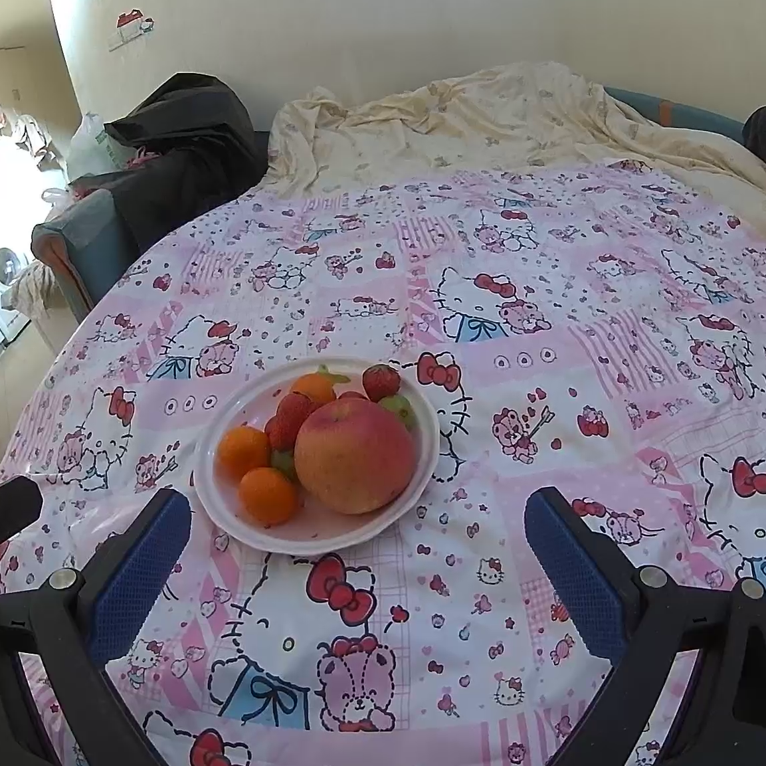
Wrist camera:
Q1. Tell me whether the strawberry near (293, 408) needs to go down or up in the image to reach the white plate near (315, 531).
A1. down

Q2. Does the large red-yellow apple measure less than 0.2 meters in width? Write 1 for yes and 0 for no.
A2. 1

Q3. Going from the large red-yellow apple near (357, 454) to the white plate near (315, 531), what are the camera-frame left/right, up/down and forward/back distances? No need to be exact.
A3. 0.03 meters to the left, then 0.06 meters down, then 0.02 meters forward

